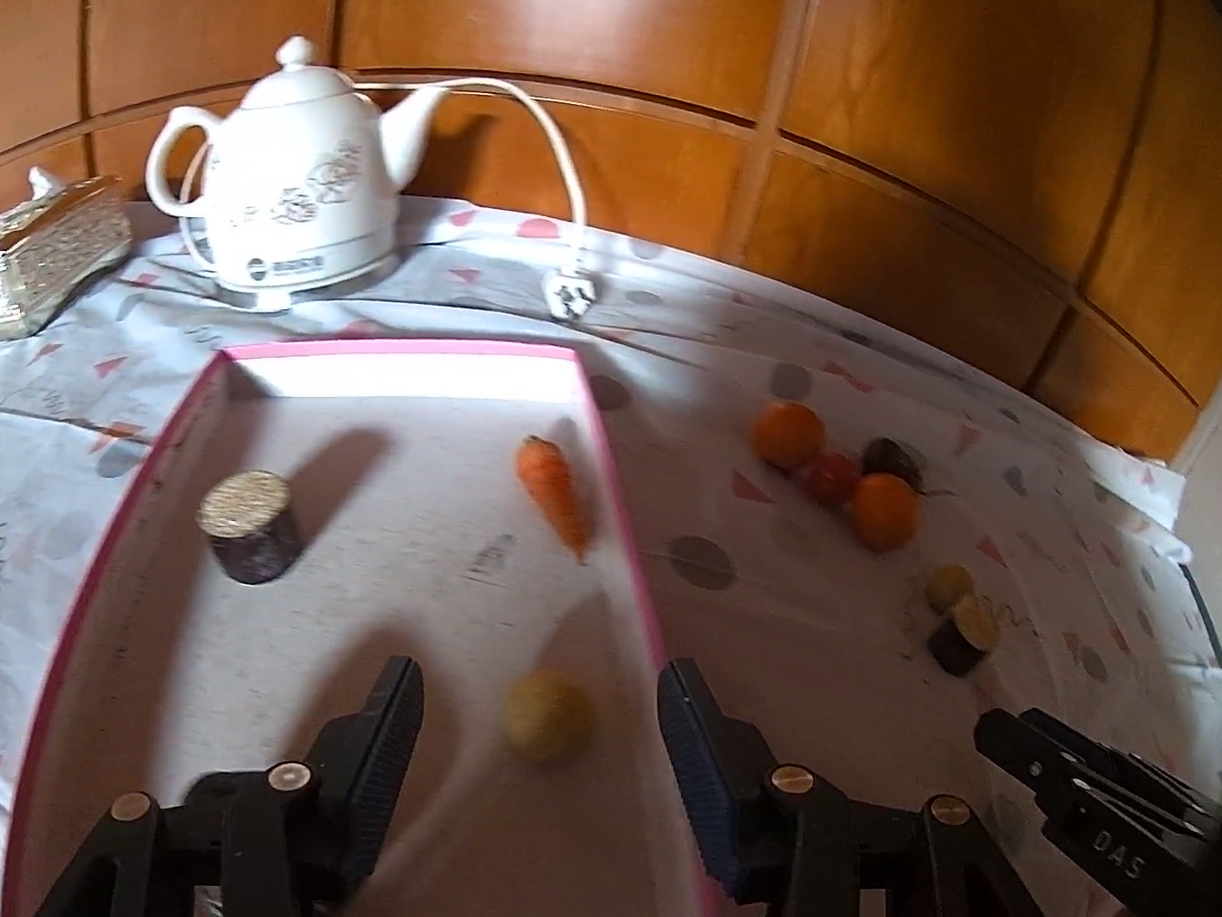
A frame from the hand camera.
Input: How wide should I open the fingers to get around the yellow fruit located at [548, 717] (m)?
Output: 0.026 m
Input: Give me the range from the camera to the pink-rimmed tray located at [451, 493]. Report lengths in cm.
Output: 23.0 cm
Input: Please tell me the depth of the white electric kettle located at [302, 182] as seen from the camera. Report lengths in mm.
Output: 289 mm
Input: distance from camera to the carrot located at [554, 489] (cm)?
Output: 22.0 cm
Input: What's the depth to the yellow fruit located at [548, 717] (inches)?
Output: 5.9 in
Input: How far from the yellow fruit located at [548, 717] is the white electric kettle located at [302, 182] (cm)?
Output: 34.1 cm
